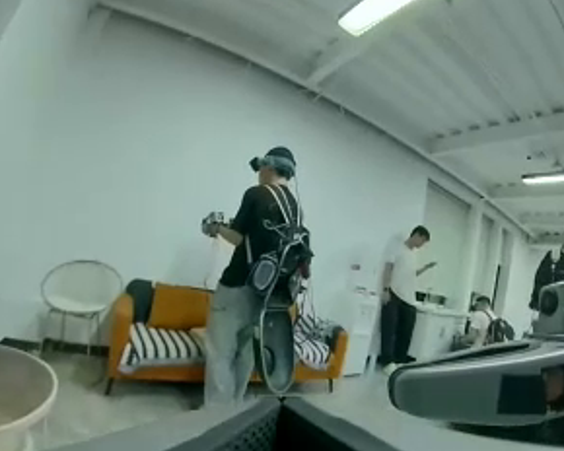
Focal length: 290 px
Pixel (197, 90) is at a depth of 241 centimeters.
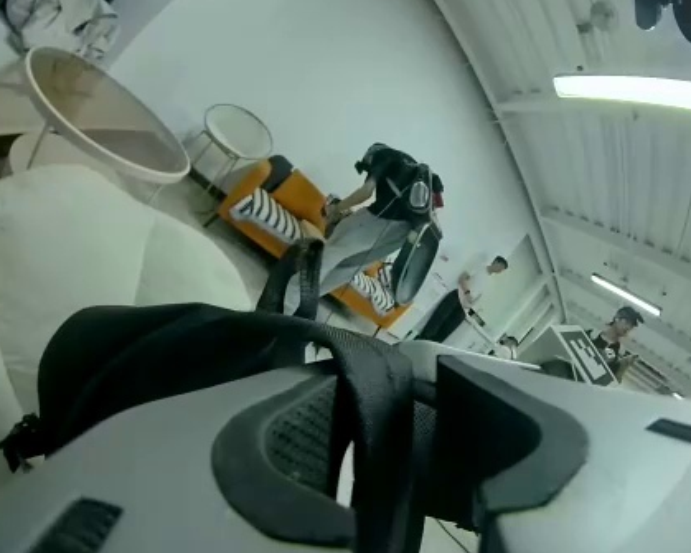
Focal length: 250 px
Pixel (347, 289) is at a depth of 196 centimeters.
